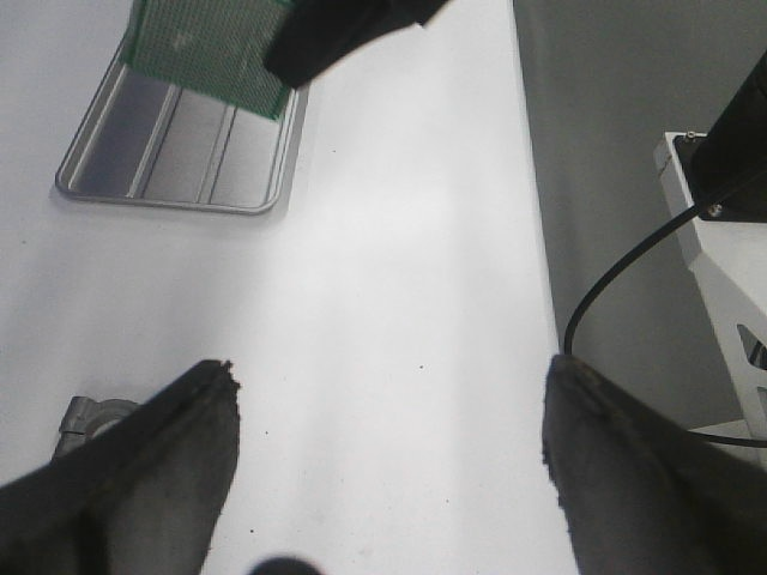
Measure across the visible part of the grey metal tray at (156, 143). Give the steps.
Actual span ≈ 15.1 cm
Opposite edges: (80, 125), (293, 163)
Span in pixels = √((293 - 80)² + (163 - 125)²) = 216 px
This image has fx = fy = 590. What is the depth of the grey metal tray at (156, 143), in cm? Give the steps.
Distance from the camera = focal length · actual span / span in pixels = 590 · 15.1 / 216 = 41.2 cm
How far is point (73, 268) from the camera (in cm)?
36.4
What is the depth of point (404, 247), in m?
0.389
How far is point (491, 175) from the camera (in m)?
0.429
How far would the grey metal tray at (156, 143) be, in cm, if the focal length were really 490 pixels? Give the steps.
Distance from the camera = focal length · actual span / span in pixels = 490 · 15.1 / 216 = 34.3 cm
